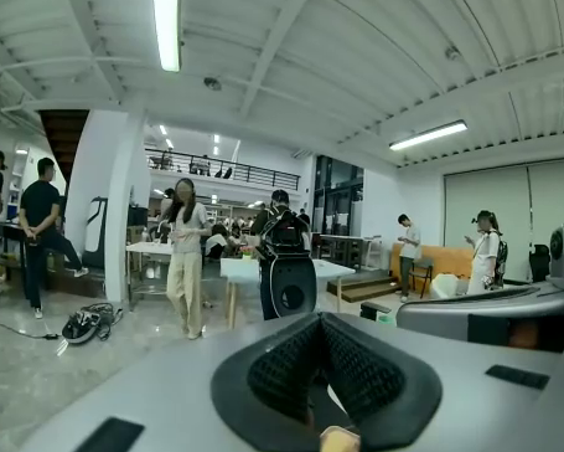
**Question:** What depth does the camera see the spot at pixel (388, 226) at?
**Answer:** About 170.6 inches.

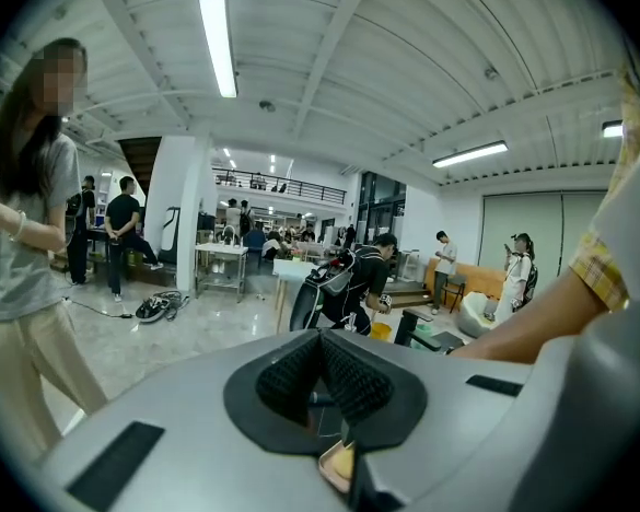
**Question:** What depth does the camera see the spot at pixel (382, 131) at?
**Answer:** About 87.2 inches.

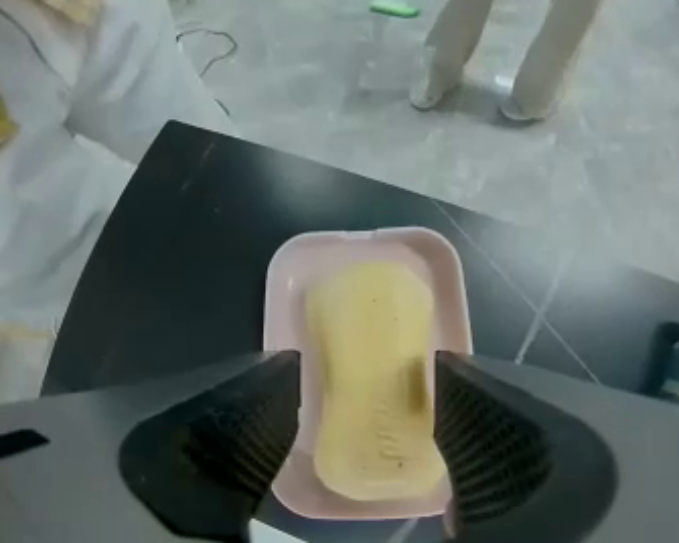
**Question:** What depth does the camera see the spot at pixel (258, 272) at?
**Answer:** About 6.5 inches.

